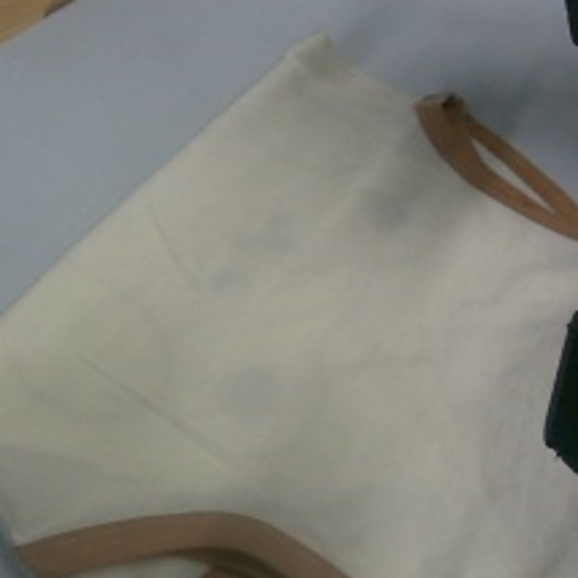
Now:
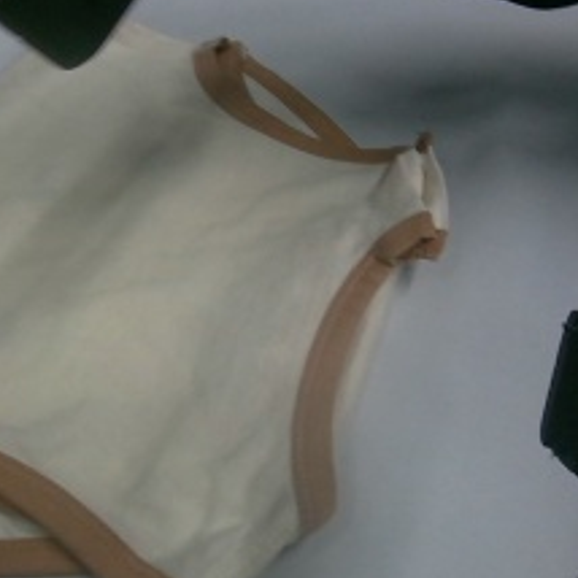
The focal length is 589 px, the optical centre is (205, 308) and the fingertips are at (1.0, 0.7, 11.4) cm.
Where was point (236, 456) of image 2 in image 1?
[549, 575]
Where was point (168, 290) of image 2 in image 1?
[435, 370]
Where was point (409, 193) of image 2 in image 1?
out of view
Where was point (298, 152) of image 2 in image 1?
[542, 228]
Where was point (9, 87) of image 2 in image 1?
[236, 123]
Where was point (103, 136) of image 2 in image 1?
[336, 186]
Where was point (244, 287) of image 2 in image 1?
[517, 377]
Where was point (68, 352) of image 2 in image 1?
[341, 429]
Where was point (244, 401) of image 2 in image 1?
[542, 509]
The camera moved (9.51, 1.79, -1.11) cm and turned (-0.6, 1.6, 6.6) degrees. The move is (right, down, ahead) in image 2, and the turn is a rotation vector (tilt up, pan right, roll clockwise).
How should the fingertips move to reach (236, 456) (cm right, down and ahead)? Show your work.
In image 1: (549, 575)
Lens distortion: small
Without the rotation = (549, 575) rotated by (0.6, -1.6, -6.6) degrees = (553, 524)
Parallax in x = 553 - 236 = 317 px
Pixels from centre = 553 - 205 = 348 px
Depth = (focal length · move right - pixels from centre · move ahead) / parallax = (589 · 9.51 - 348 · (-1.11)) / 317 = (5601.39 - (-386.28)) / 317 = 5987.67 / 317 = 18.9 cm
Right of the camera = (x - centre x) · depth / focal length = (236 - 205) · 18.9 / 589 = 1.0 cm
Down from the camera = (y - centre y) · depth / focal length = (456 - 308) · 18.9 / 589 = 4.7 cm
Offset = (right, down, depth) - fingertips = (1.0, 4.7, 18.9) - (1.0, 0.7, 11.4) = (0.0, 4.0, 7.5) cm
Would closing now pinch that exact spot? no
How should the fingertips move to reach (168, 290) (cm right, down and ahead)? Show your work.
In image 1: (435, 370)
Lens distortion: small
Without the rotation = (435, 370) rotated by (0.6, -1.6, -6.6) degrees = (421, 338)
Parallax in x = 421 - 168 = 253 px
Pixels from centre = 421 - 205 = 216 px
Depth = (focal length · move right - pixels from centre · move ahead) / parallax = (589 · 9.51 - 216 · (-1.11)) / 253 = (5601.39 - (-239.76)) / 253 = 5841.15 / 253 = 23.1 cm
Right of the camera = (x - centre x) · depth / focal length = (168 - 205) · 23.1 / 589 = -1.5 cm
Down from the camera = (y - centre y) · depth / focal length = (290 - 308) · 23.1 / 589 = -0.7 cm
Offset = (right, down, depth) - fingertips = (-1.5, -0.7, 23.1) - (1.0, 0.7, 11.4) = (-2.5, -1.4, 11.7) cm
Would closing now pinch that exact spot? no
